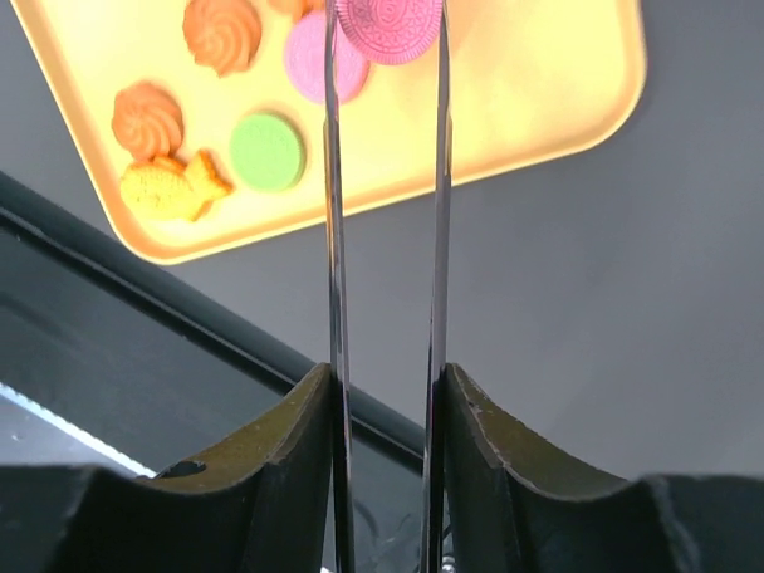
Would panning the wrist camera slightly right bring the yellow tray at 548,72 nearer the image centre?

yes

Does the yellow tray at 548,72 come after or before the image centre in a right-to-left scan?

before

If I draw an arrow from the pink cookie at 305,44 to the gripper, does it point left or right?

right

